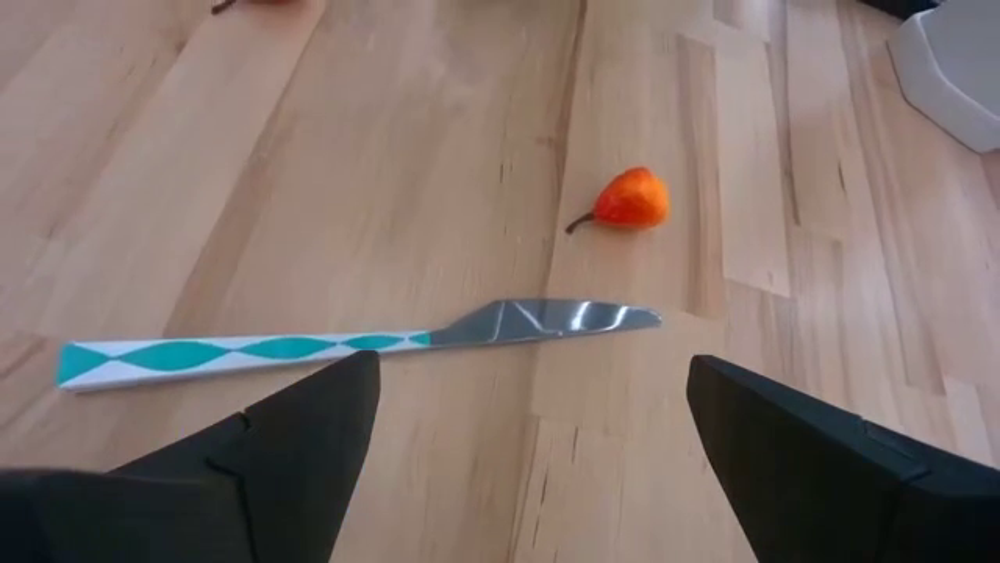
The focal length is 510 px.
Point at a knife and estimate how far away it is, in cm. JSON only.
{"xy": [119, 362], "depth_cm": 16.3}
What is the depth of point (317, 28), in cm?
25.2
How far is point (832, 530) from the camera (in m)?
0.067
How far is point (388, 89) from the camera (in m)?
0.249
